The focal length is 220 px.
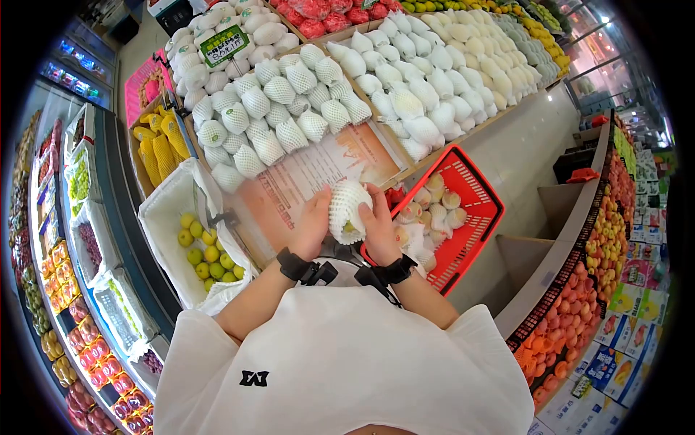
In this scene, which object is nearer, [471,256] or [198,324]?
[198,324]

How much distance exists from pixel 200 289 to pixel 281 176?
49.6 cm

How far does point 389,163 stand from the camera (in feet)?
2.34

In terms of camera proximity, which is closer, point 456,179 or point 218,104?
point 218,104

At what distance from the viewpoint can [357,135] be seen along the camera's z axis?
0.70 m

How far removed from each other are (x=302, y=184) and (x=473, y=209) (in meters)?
0.65

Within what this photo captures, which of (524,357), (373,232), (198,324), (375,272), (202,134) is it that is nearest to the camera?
(198,324)

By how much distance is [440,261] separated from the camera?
0.77m

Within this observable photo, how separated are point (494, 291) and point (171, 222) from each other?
2.21 meters

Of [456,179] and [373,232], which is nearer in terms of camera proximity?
[373,232]

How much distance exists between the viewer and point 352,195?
0.34m

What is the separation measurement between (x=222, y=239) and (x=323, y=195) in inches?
14.91

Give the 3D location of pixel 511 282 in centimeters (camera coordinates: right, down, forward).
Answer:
(151.9, 54.1, 157.1)

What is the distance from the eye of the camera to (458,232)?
31.88 inches

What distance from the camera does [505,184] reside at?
162.2 cm

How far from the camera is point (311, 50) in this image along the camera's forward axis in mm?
551

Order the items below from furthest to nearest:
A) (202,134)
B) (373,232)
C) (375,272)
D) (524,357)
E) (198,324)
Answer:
(524,357), (202,134), (375,272), (373,232), (198,324)

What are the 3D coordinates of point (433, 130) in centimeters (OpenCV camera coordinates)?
(27.3, -28.9, 61.5)

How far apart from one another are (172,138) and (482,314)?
3.269ft

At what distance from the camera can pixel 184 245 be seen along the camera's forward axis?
68.3 cm

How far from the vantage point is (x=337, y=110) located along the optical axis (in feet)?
2.07

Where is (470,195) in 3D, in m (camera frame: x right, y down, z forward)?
(0.478, -0.108, 0.753)

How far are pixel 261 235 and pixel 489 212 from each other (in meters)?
0.82
